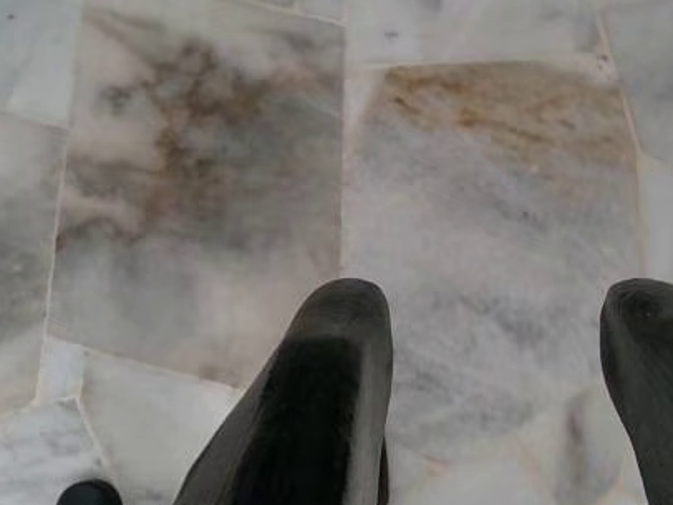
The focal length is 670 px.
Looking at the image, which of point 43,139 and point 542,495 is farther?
point 43,139

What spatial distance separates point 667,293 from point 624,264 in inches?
25.15

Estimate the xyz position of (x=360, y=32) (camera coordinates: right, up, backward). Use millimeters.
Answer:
(29, 252, -773)

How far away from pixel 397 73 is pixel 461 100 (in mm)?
79

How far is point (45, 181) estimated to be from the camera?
0.785 m

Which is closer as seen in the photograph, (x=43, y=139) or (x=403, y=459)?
(x=403, y=459)

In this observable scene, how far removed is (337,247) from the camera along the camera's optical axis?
0.721m

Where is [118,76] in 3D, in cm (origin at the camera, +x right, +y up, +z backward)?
(-24.8, 20.1, -80.2)

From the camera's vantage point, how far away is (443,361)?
677mm

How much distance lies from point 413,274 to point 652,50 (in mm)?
374

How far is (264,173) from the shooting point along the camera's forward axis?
2.464ft

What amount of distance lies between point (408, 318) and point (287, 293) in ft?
0.427

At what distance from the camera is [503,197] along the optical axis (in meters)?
0.707

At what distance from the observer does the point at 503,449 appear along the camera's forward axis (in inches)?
25.59

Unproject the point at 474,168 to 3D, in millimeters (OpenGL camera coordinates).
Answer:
(150, 91, -719)

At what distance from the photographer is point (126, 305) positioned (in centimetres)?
73.8

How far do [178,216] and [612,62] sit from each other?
0.512 meters

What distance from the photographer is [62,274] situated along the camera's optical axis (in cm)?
75.7

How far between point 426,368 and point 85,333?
361 millimetres

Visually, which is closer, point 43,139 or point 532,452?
point 532,452

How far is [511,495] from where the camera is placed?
0.640 meters
